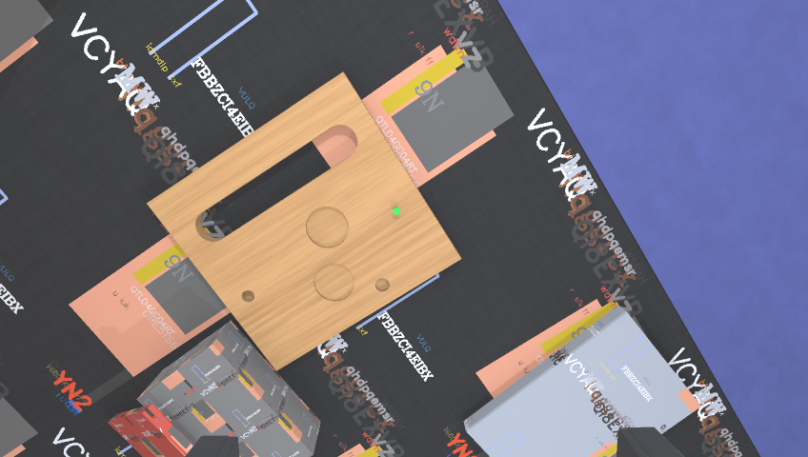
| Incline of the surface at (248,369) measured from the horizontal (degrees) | 90 |
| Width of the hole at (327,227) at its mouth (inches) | 1.5 |
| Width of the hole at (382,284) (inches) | 0.5 |
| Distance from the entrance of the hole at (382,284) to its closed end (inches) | 0.2 |
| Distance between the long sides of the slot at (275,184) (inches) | 1.2 |
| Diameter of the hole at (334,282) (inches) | 1.5 |
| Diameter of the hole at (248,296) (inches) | 0.5 |
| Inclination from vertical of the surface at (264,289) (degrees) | 90 |
